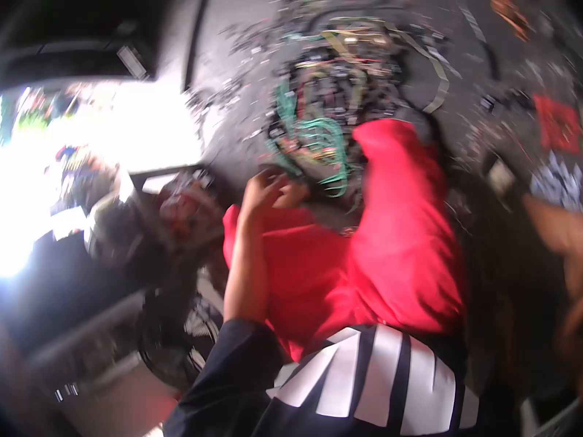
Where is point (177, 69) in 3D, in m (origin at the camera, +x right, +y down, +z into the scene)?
(-1.023, -1.324, 1.485)

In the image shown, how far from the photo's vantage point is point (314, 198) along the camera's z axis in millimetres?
878

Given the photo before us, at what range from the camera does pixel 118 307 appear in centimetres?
81.1

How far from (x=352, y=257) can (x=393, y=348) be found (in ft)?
0.713

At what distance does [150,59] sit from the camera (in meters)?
1.689

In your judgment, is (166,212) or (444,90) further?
(166,212)

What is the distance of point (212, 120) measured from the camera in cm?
156.1

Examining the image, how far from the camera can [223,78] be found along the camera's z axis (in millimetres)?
1331

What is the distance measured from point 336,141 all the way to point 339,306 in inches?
22.57

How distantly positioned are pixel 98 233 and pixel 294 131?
838 mm

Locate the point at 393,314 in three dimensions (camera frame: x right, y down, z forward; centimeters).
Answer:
(15.4, 14.5, 29.4)

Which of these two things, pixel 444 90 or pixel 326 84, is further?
pixel 326 84

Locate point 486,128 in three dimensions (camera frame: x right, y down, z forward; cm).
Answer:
(65.3, -30.6, 49.4)

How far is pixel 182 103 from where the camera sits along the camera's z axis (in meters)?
1.636

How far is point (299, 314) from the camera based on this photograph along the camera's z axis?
1.338ft

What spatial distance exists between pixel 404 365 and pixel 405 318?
9.3 cm

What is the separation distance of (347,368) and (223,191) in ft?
3.396

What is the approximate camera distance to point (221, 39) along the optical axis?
3.982ft

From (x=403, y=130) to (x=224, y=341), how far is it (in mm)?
436

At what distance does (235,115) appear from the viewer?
3.136 ft
